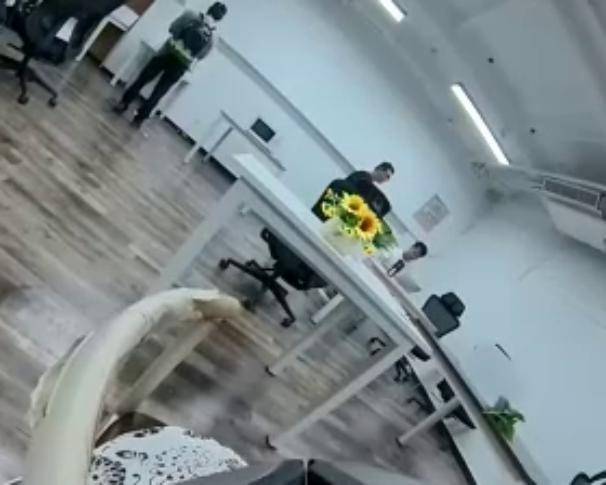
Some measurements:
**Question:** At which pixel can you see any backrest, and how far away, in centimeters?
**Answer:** 91,379, 16 centimetres

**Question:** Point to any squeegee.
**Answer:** no squeegee in this image

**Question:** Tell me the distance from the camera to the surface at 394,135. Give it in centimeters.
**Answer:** 497

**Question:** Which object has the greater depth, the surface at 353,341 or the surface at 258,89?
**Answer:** surface at 258,89

